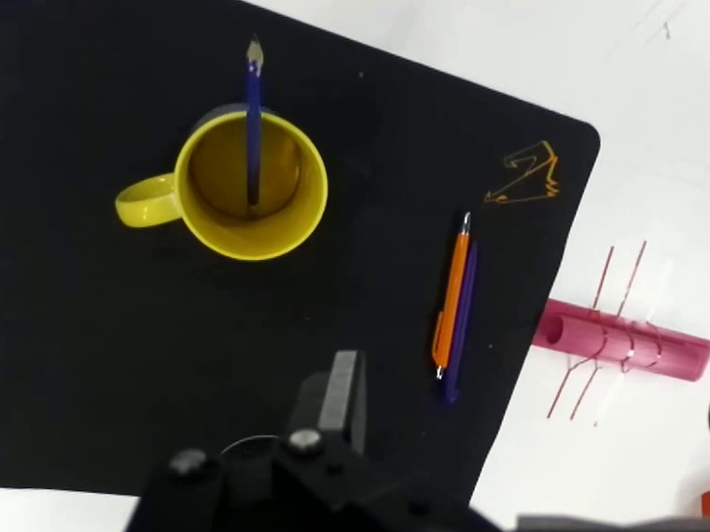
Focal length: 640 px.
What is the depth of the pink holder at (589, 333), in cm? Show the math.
Real span ≈ 4.2 cm
Opposite edges: (618, 364), (630, 320)
Span in pixels = sqrt((630 - 618)^2 + (364 - 320)^2) = 46 px
Depth = focal length * real span / span in pixels = 640 * 4.2 / 46 = 58.4 cm
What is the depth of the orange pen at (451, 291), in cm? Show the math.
Real span ≈ 13.6 cm
Opposite edges: (437, 377), (465, 215)
Span in pixels = sqrt((465 - 437)^2 + (377 - 215)^2) = 164 px
Depth = focal length * real span / span in pixels = 640 * 13.6 / 164 = 53.1 cm
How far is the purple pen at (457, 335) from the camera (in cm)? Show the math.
Real span ≈ 13.7 cm
Opposite edges: (447, 402), (472, 242)
Span in pixels = sqrt((472 - 447)^2 + (402 - 242)^2) = 162 px
Depth = focal length * real span / span in pixels = 640 * 13.7 / 162 = 54.1 cm
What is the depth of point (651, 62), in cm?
49.3
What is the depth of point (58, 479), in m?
0.47
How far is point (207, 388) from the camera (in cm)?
48.2
